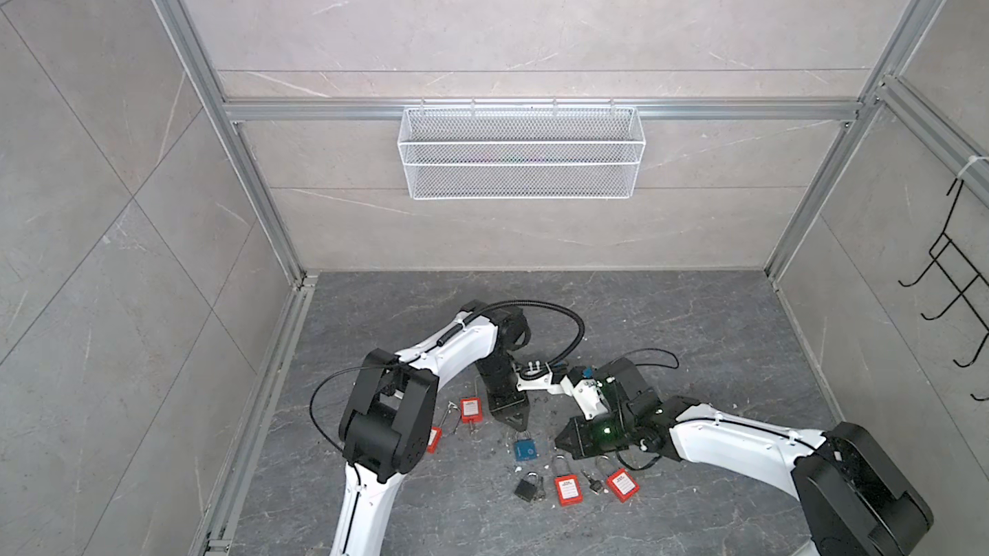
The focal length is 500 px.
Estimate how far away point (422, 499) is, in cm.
88.3
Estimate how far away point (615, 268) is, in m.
1.26
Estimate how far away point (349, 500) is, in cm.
61.2
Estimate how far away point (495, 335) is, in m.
0.75
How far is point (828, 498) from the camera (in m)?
0.46
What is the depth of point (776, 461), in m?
0.51
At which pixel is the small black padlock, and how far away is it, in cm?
(527, 488), 89.2 cm
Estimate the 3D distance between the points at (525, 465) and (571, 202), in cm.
57.4
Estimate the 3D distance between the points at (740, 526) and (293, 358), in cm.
92.7
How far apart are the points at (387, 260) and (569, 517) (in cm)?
74.4
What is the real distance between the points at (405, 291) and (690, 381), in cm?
67.5
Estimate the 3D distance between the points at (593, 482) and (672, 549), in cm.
16.4
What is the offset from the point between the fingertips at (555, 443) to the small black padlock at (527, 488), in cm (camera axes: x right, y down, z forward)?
-4.9, 8.2, 0.9
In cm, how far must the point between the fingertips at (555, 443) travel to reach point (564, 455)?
6.2
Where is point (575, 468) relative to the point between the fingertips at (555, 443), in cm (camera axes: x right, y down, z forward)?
4.1, 5.5, 3.3
